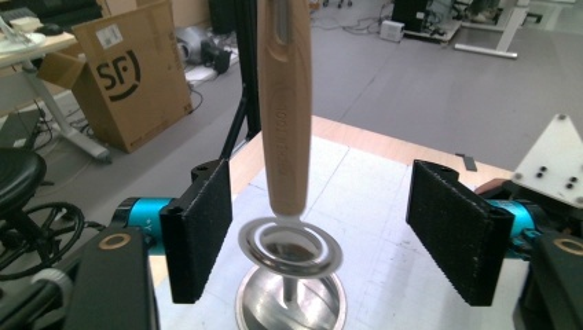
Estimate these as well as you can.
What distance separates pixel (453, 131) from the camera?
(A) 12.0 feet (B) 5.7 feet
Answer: (B)
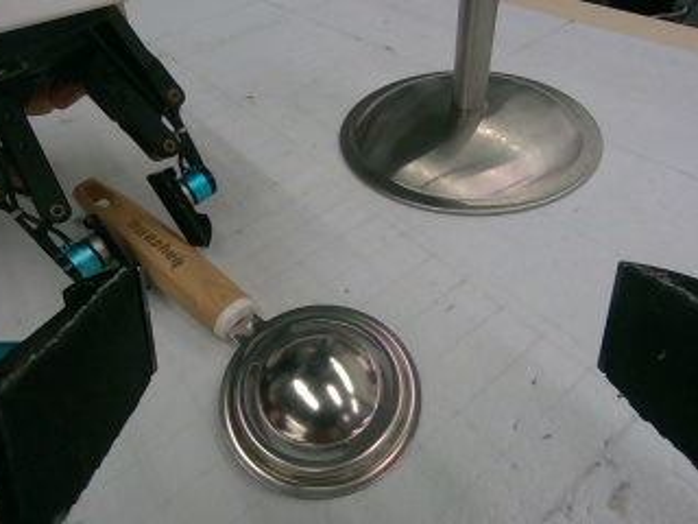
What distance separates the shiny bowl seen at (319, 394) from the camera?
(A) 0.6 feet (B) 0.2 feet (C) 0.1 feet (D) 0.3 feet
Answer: (A)
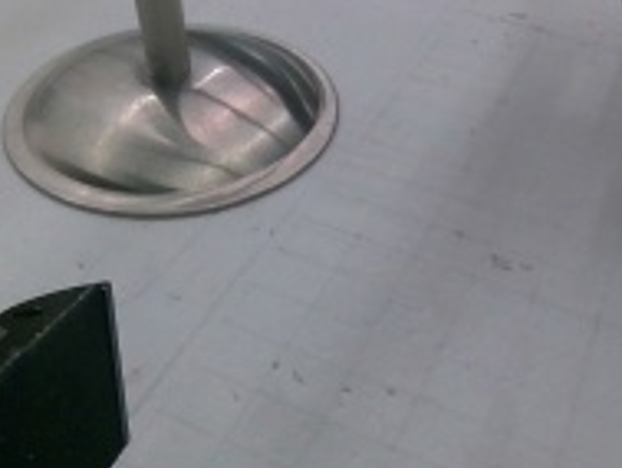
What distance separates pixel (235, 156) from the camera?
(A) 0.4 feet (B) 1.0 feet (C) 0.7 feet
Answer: (B)
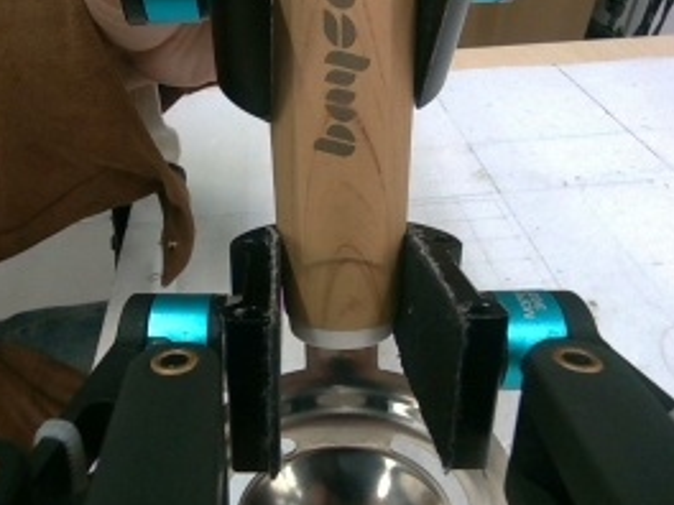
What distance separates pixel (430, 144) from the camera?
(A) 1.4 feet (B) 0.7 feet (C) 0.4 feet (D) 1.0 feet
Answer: (A)
